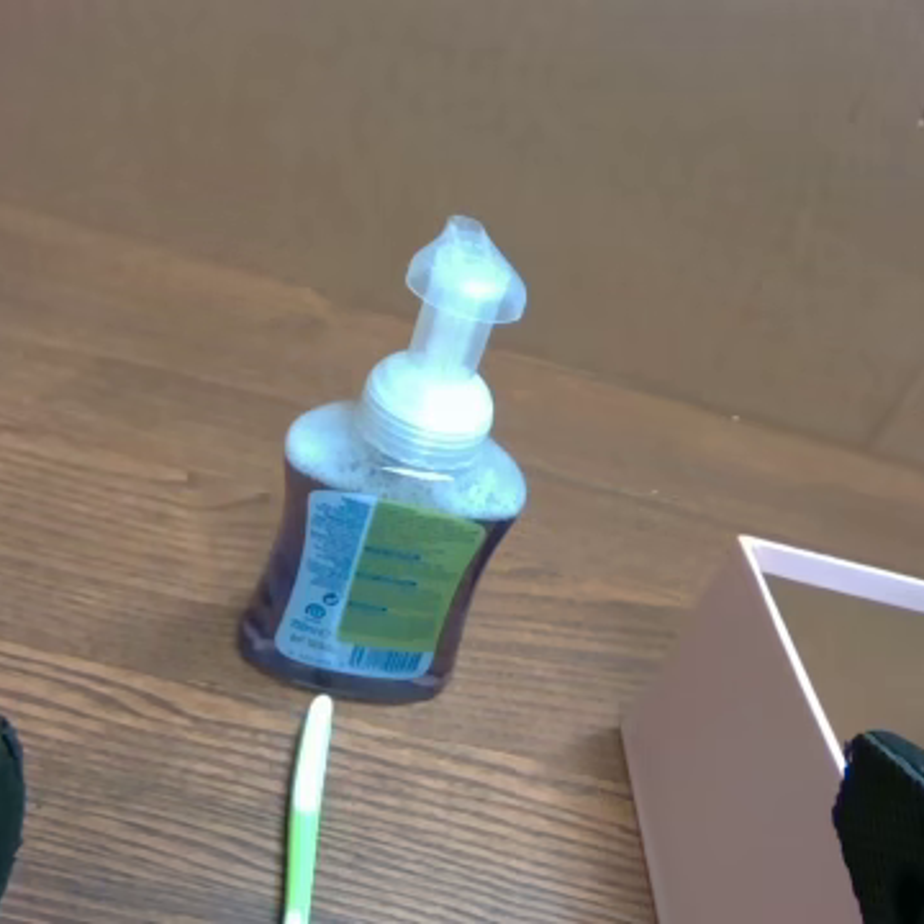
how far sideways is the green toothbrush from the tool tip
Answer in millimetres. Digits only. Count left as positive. 41
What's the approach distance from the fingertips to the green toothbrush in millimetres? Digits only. 145
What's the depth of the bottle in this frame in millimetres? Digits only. 256
